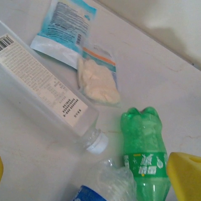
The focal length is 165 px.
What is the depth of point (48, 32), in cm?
27.0
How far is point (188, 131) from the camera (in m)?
0.356
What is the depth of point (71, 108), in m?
0.186
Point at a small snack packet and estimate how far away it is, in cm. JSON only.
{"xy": [98, 77], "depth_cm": 28.1}
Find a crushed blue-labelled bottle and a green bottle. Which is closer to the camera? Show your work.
Crushed blue-labelled bottle: pixel (108, 184), depth ~ 17.9 cm
Green bottle: pixel (144, 146), depth ~ 22.1 cm
Comparison: 17.9 < 22.1
Closer: crushed blue-labelled bottle
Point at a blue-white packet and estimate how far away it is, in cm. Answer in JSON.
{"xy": [65, 31], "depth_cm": 27.9}
